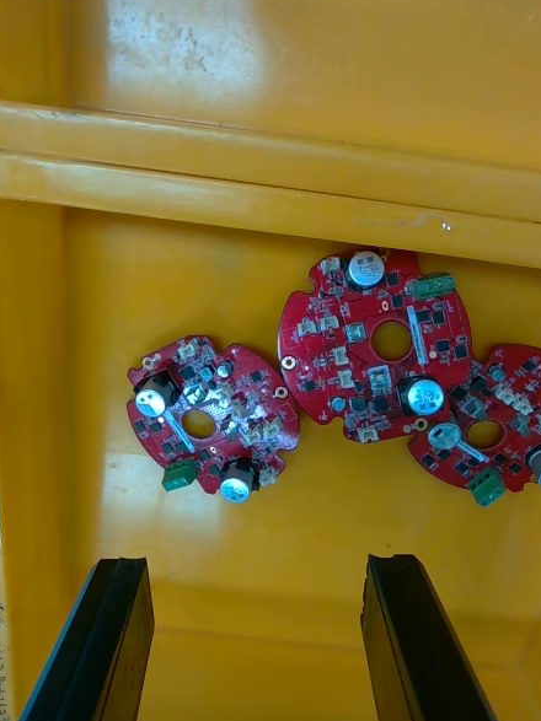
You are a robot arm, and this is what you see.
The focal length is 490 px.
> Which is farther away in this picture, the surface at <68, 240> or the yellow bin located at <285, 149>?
The surface at <68, 240>
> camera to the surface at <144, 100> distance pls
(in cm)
About 20.7 cm
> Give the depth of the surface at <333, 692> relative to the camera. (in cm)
About 30.9 cm
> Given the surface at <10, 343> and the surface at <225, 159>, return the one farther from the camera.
The surface at <10, 343>
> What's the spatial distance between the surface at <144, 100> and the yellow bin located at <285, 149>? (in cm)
About 9.2 cm
